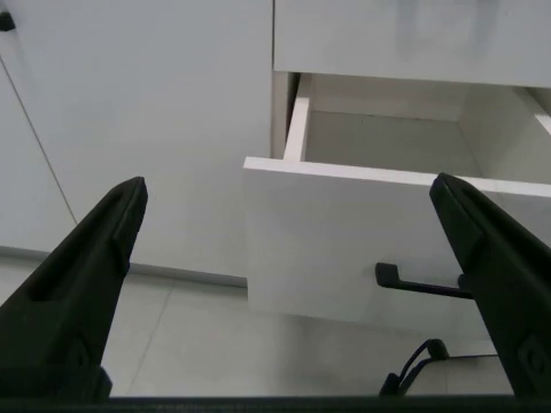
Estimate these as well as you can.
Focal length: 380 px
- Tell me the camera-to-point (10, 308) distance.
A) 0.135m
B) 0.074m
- B)
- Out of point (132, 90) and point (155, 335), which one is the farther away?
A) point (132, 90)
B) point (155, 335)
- B)
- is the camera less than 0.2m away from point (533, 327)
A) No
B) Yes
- B)
